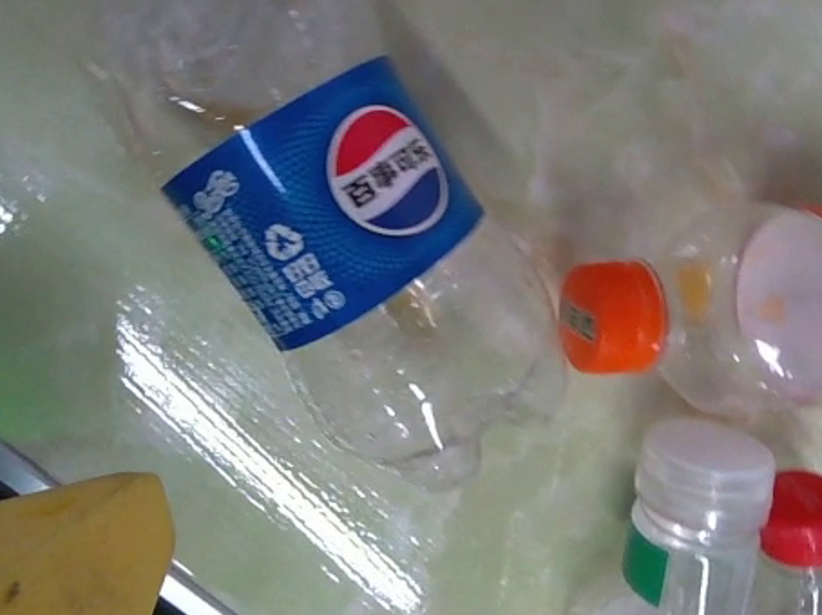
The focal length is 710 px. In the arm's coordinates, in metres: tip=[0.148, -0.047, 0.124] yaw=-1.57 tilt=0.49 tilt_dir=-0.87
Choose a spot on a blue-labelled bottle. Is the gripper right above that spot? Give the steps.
Blue-labelled bottle: pixel (323, 203)
Where the gripper would land: (417, 339)
Gap right in the picture ≈ -0.018 m
Gap up in the picture ≈ 0.029 m
Picture right, in the arm's axes = (cos(yaw), sin(yaw)) = (cos(-1.57), sin(-1.57)) = (0.001, -1.000)
Picture up, in the arm's axes = (-sin(yaw), cos(yaw)) = (1.000, 0.001)
Move = gap right × picture right + gap up × picture up = -0.018 × (0.001, -1.000) + 0.029 × (1.000, 0.001) = (0.029, 0.018) m
Target = tip + move = (0.148, -0.047) + (0.029, 0.018) = (0.177, -0.029) m
Distance to move = √(0.029² + 0.018²) = 0.034 m
Lined up (within 0.02 m)? 0.034 ≥ 0.02, so no
